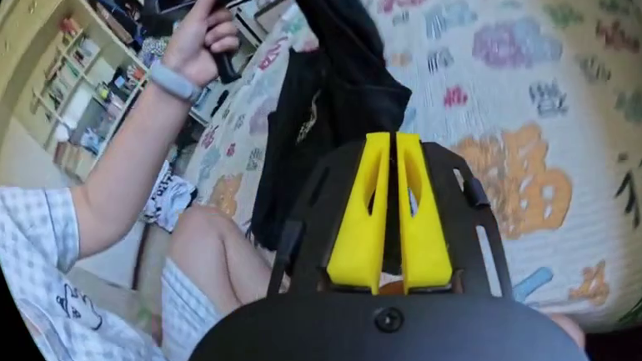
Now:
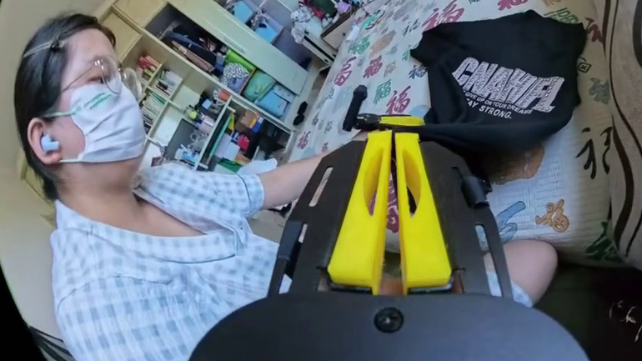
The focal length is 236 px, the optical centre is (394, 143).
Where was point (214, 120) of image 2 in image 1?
[124, 102]
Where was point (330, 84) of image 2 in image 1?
[253, 68]
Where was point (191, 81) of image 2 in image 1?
[108, 52]
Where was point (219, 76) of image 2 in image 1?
[137, 50]
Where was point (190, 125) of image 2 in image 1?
[99, 105]
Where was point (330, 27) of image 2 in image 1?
[267, 6]
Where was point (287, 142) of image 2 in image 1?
[202, 136]
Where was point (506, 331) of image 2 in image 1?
on the gripper
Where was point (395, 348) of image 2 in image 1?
on the gripper
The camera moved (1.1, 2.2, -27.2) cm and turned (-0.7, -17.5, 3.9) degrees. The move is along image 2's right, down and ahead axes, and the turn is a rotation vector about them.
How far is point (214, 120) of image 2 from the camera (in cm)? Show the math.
Match in image 1: (124, 102)
Lens distortion: too large to triangulate
Depth by eye ≈ 252.5 cm
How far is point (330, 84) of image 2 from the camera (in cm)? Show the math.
Match in image 1: (253, 68)
Lens distortion: too large to triangulate
Depth by eye ≈ 156.8 cm
